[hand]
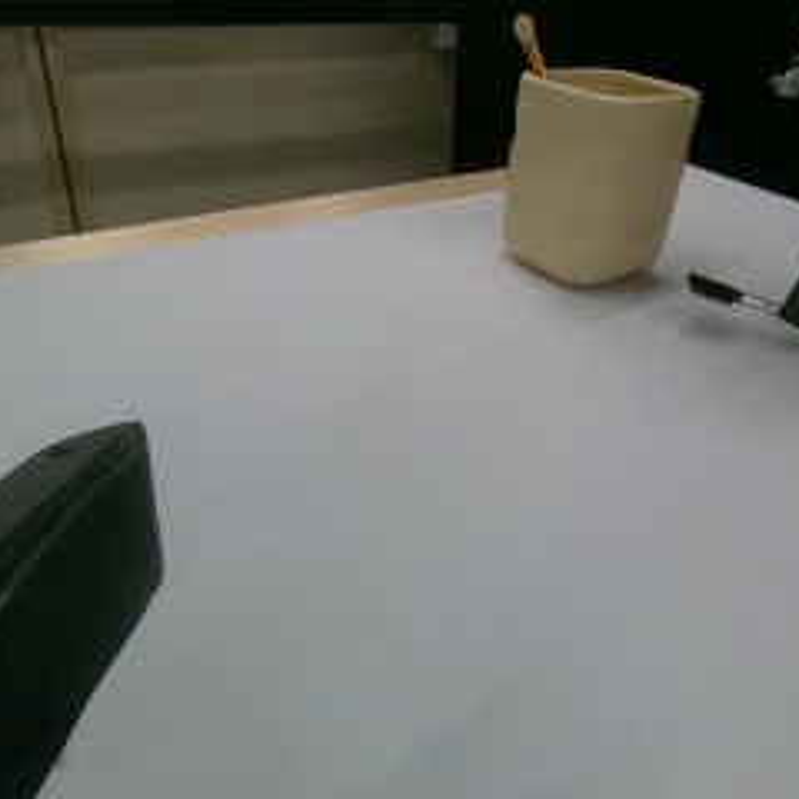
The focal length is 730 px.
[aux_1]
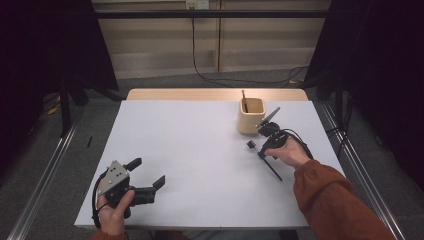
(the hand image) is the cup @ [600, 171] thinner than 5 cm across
no
